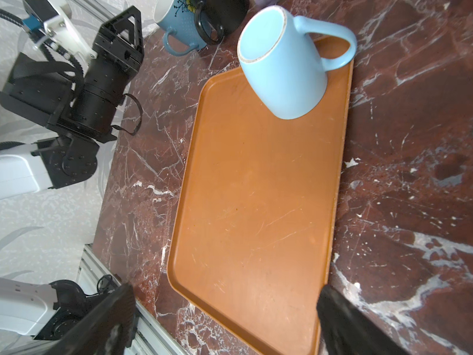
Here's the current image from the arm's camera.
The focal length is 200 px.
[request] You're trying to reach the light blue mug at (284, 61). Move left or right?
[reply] Should be right.
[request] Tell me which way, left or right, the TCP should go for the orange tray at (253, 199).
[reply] Hmm, right.
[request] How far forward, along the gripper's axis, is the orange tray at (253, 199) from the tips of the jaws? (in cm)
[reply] The orange tray at (253, 199) is 19 centimeters ahead.
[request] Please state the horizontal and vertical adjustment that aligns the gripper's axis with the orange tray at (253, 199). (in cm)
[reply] Go 5 centimeters right and 7 centimeters down.
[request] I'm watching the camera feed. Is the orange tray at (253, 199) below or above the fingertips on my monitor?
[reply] The orange tray at (253, 199) appears above the fingertips in the image.
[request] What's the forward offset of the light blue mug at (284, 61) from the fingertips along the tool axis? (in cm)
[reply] 17 centimeters forward.
